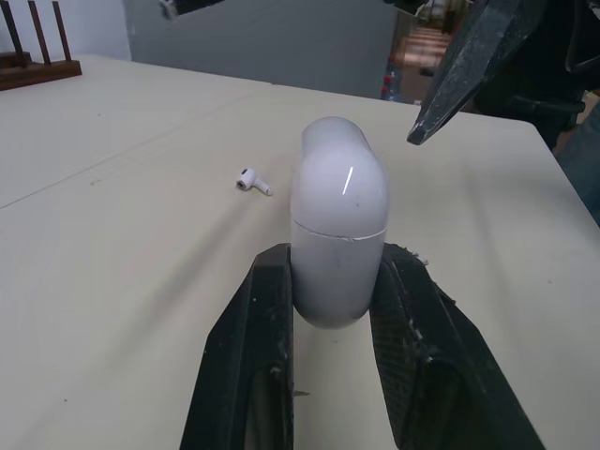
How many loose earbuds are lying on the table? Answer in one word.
One
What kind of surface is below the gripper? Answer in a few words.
A pale, cream-colored tabletop.
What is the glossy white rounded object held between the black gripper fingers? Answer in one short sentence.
It is a closed white earbud case.
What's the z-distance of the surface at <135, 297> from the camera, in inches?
7 in
